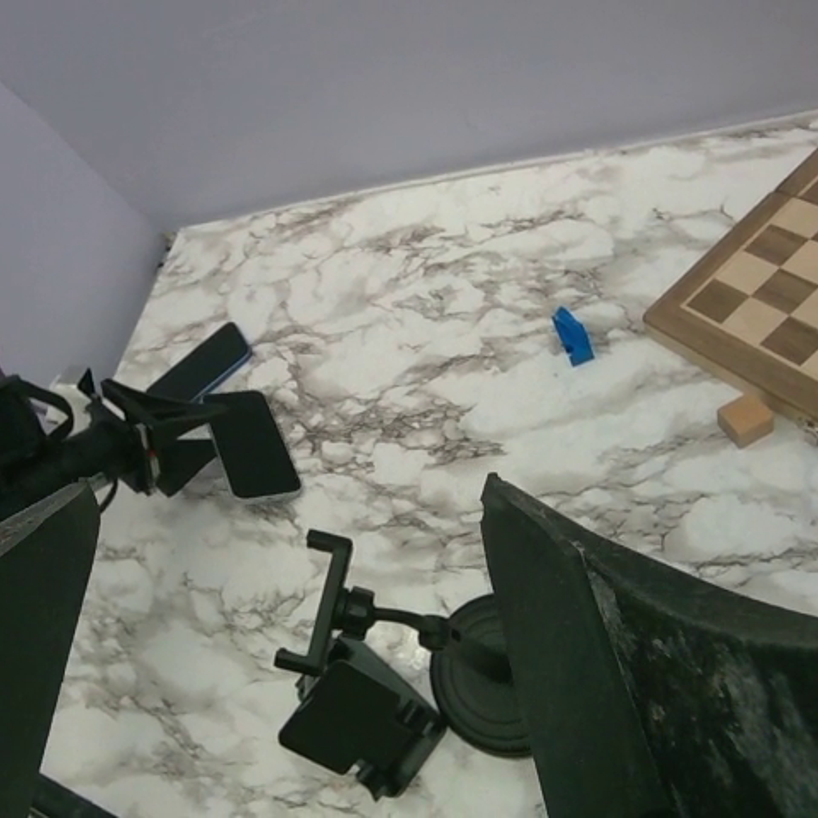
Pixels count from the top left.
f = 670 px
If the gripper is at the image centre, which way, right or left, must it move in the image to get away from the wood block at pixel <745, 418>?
left

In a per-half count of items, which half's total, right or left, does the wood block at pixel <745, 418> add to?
right

